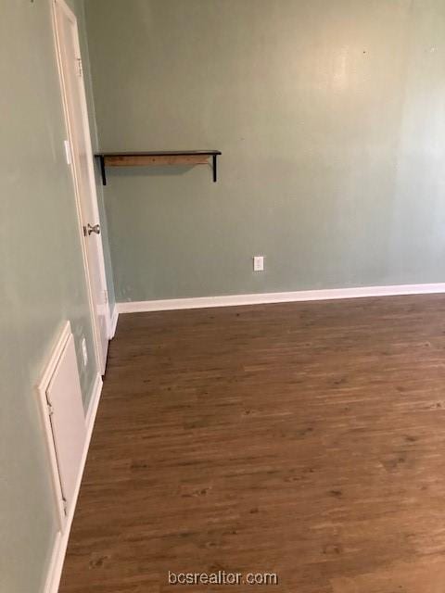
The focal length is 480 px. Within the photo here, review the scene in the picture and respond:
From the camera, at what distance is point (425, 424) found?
8.07ft

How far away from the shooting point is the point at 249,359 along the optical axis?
3.10 meters

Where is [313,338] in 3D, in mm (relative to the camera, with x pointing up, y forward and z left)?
(-300, 3379, -649)

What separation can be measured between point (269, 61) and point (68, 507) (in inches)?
122

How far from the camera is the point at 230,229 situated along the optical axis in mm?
3777

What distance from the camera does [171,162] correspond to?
343 centimetres

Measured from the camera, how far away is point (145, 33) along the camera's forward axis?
3.28 m

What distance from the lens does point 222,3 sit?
328 centimetres

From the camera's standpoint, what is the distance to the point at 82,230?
2.46 metres

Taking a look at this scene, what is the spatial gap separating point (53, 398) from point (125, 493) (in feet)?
2.12

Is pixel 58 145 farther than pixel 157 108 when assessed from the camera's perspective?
No

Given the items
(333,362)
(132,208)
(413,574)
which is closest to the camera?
(413,574)

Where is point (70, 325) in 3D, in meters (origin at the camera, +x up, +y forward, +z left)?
(-0.13, 2.11, 0.67)

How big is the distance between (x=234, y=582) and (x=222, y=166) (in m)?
2.80

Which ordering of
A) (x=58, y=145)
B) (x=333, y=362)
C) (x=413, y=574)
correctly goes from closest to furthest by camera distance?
(x=413, y=574) < (x=58, y=145) < (x=333, y=362)

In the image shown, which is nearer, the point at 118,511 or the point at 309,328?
the point at 118,511

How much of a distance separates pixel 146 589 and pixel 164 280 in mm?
2502

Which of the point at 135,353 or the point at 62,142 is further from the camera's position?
the point at 135,353

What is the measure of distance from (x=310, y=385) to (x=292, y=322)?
88cm

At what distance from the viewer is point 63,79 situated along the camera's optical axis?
7.20ft

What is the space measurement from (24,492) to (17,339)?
0.45 metres

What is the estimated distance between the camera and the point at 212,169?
11.8ft

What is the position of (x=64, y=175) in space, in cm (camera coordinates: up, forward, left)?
(55, 215, 71)
